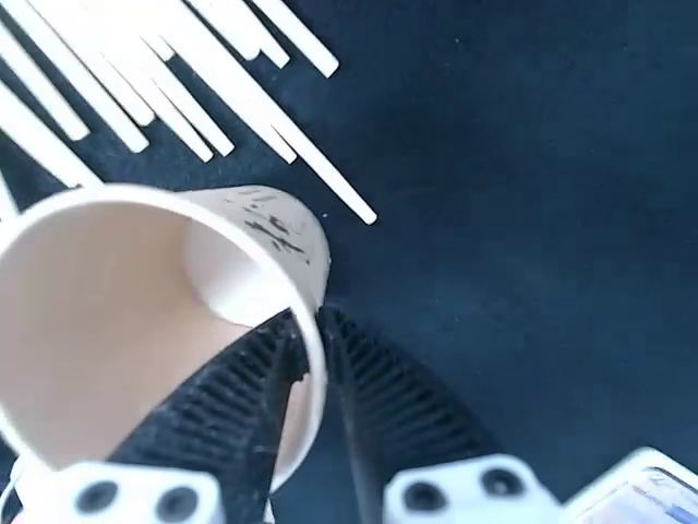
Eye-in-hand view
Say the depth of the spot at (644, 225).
17.7 cm
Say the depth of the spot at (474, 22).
15.0 cm
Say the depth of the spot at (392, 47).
15.4 cm
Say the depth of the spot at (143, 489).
7.5 cm
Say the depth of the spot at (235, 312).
19.9 cm
